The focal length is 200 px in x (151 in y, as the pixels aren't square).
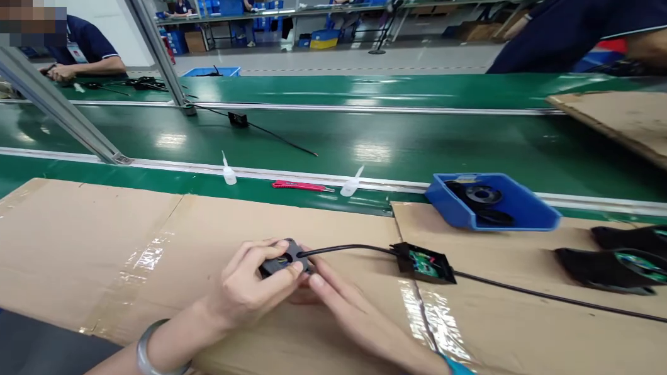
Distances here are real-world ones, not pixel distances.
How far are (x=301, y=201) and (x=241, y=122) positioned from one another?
0.422m

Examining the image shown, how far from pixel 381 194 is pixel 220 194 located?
34.1 cm

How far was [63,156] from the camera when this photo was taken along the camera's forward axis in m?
0.337

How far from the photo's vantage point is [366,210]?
1.456 ft

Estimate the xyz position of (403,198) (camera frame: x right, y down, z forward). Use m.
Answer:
(0.127, 0.027, 0.488)

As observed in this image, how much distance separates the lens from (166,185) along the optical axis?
36.7cm

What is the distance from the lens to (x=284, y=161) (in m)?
0.637

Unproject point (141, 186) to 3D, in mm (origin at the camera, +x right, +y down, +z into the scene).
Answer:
(-438, -2, 347)

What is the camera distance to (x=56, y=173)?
0.298 meters

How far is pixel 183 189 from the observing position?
14.54 inches

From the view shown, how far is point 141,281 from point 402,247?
410 millimetres

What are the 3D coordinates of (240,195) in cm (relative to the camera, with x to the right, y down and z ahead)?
(-18.8, 2.5, 39.1)

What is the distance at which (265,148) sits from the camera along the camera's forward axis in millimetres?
628

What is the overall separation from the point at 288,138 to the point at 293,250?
47.2cm

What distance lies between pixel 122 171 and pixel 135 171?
0.123 ft

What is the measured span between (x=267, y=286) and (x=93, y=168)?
0.614 metres

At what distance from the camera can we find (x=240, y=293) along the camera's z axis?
0.168 meters

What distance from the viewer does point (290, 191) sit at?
1.397 feet
